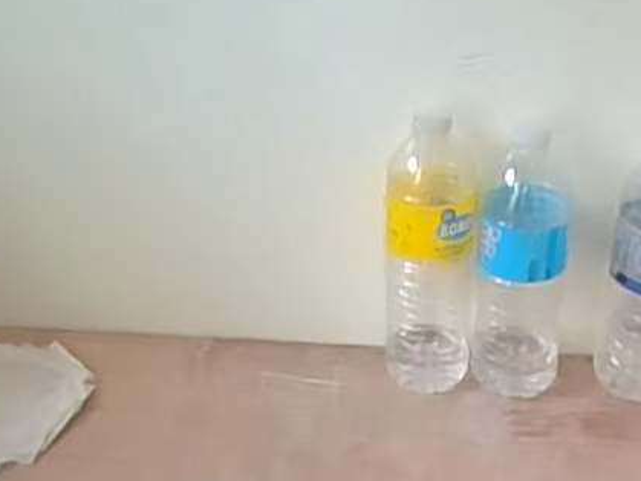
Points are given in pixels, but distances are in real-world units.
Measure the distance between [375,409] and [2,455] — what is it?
31.8 cm

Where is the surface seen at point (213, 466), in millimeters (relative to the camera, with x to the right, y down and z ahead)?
(-89, 187, 788)

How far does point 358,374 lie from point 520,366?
14.7cm

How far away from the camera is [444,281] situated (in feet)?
2.901

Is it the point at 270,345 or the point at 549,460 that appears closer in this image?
the point at 549,460

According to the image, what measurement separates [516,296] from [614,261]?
0.087m

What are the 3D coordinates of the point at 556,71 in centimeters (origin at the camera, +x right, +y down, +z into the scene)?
(20.0, -14.4, 81.8)

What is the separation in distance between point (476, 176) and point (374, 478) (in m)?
0.264

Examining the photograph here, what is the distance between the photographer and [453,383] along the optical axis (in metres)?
0.870

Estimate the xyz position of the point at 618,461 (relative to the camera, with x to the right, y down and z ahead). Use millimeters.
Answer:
(242, 179, 775)

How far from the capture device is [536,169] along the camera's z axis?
0.771m

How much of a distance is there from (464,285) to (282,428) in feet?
0.698

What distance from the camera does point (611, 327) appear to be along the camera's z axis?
84.2 cm

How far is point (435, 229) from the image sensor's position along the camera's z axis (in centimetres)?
77.6

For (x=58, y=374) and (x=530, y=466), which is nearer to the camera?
(x=530, y=466)

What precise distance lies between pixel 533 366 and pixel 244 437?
0.881 ft

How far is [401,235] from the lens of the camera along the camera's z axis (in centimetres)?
79.2

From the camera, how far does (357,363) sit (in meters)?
0.890

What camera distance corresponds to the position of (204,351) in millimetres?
921

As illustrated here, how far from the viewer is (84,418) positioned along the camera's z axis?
83.5 cm

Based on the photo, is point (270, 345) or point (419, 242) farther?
point (270, 345)
